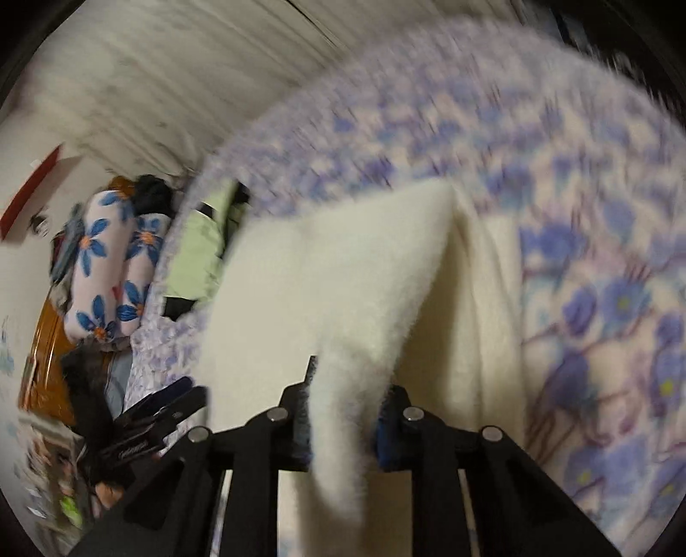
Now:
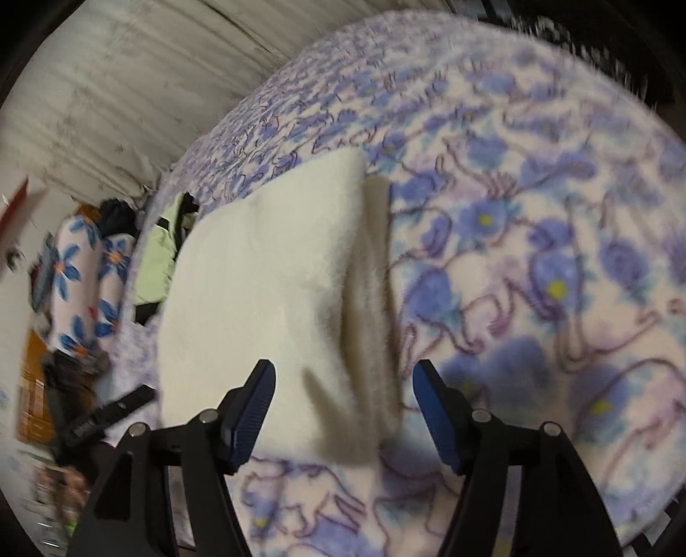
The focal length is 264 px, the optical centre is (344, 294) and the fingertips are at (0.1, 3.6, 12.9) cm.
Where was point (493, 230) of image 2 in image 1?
[629, 317]
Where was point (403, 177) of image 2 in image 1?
[536, 225]
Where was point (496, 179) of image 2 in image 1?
[631, 255]
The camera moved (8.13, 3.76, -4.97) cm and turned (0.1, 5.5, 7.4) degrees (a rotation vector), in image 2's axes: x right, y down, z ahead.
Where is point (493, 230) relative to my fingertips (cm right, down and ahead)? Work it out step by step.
Same point in image 1: (629, 317)
Lens distortion: too large to triangulate
Depth by eye ≈ 16.5 cm
Right of the camera ≈ 10.8 cm
Down from the camera ≈ -4.6 cm
Offset = (right, down, depth) − fingertips = (10.8, -4.6, 16.5) − (0.1, 3.6, 12.9) = (10.7, -8.2, 3.6) cm
Is that point where the fingertips would close? no
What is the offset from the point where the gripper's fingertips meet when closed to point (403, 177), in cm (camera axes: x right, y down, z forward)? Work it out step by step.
Same point in image 1: (536, 225)
Lens distortion: too large to triangulate
Depth by eye ≈ 24.1 cm
Right of the camera ≈ 6.0 cm
Down from the camera ≈ -11.7 cm
Offset = (right, down, depth) − fingertips = (6.0, -11.7, 24.1) − (0.1, 3.6, 12.9) = (5.9, -15.3, 11.2) cm
Is that point where the fingertips would close? no
